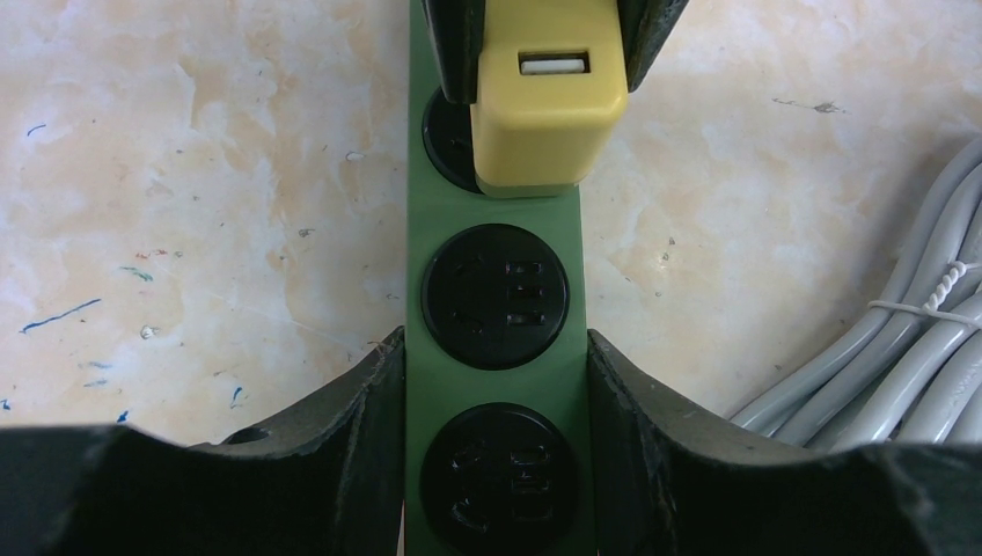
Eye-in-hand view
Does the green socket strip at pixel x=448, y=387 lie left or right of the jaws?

My answer: left.

